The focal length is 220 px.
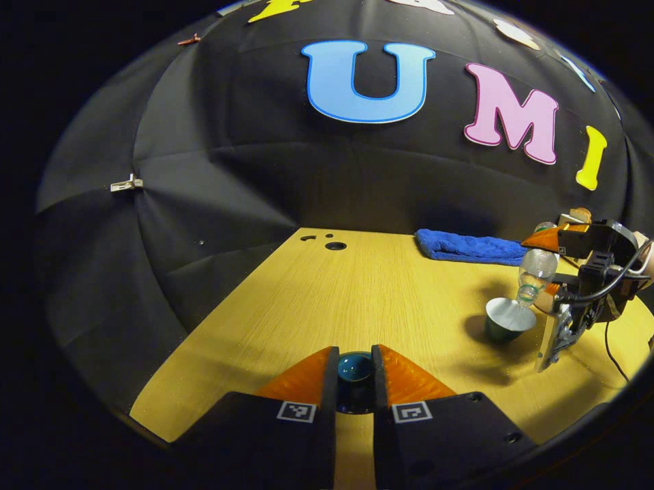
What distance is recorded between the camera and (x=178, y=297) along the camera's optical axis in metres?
0.533

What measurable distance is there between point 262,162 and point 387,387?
611mm

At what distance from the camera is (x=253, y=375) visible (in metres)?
0.186

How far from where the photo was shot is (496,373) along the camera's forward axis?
0.149 m

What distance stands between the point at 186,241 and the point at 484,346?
73.4cm

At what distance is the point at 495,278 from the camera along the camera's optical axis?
0.365m

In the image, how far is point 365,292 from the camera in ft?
1.156

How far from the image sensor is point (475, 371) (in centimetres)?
16.5

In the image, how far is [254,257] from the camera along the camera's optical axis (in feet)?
2.227

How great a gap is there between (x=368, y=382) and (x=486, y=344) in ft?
0.753

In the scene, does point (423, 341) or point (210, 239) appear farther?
point (210, 239)

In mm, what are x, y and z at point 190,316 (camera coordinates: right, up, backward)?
(-440, -252, -553)

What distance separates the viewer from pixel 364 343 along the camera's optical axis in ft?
0.789

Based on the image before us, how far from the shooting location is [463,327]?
24.3 centimetres

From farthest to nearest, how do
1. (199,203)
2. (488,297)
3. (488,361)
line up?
(199,203) > (488,297) > (488,361)

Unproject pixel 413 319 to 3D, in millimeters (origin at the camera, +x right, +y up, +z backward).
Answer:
(122, -123, -277)

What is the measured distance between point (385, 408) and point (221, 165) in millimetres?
675

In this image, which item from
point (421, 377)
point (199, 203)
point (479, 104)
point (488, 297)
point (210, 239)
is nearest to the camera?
point (421, 377)

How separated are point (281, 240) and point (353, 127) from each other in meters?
0.435

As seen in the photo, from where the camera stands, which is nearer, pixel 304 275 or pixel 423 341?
pixel 423 341

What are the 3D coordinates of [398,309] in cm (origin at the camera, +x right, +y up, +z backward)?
(10.7, -11.2, -30.4)

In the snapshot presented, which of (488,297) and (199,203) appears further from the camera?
(199,203)

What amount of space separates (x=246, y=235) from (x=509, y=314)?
682 mm
